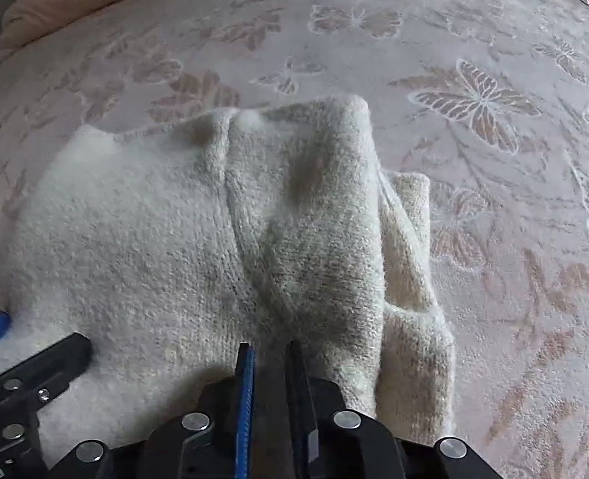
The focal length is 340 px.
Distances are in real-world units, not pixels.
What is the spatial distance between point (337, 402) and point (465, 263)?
0.472 feet

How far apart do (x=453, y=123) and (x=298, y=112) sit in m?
0.15

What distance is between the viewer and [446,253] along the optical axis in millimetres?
196

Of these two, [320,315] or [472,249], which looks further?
[472,249]

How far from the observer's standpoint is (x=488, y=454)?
13.2 centimetres

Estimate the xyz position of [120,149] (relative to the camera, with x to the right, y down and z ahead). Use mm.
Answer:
(-113, -62, 202)

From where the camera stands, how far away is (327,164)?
0.16 meters

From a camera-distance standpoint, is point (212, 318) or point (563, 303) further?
point (563, 303)

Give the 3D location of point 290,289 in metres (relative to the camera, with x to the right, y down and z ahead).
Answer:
(-0.001, 0.018, 0.128)

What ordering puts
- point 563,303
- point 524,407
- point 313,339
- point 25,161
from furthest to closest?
point 25,161 → point 563,303 → point 524,407 → point 313,339

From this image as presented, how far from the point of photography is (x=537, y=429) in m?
0.13

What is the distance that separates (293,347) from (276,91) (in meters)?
0.25

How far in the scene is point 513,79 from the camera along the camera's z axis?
0.29m

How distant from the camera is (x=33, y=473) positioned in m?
0.06

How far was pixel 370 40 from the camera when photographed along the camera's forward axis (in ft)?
1.11

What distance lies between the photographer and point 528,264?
0.603ft

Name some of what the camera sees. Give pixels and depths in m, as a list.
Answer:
- sweater [155, 242]: 0.145 m

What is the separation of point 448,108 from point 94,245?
0.29 metres
